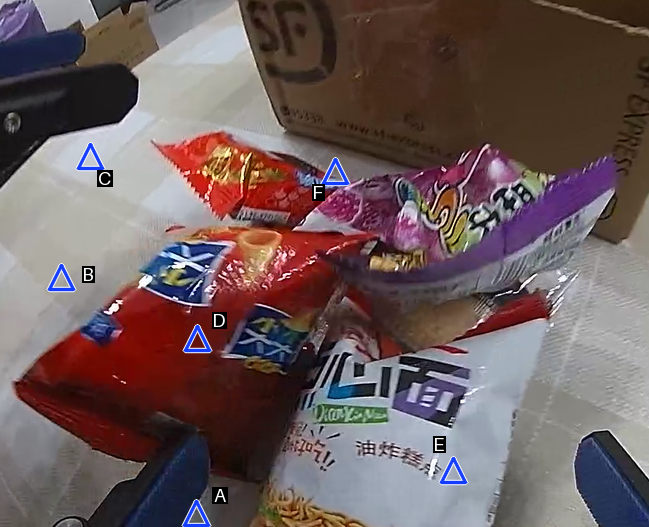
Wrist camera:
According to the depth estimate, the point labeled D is 101 mm from the camera.
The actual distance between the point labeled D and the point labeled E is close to 66 mm.
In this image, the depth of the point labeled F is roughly 211 mm.
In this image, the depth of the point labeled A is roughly 128 mm.
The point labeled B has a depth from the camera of 214 mm.
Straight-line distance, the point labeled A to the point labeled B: 152 mm.
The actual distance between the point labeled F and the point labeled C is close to 194 mm.
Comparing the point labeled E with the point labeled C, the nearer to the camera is the point labeled E.
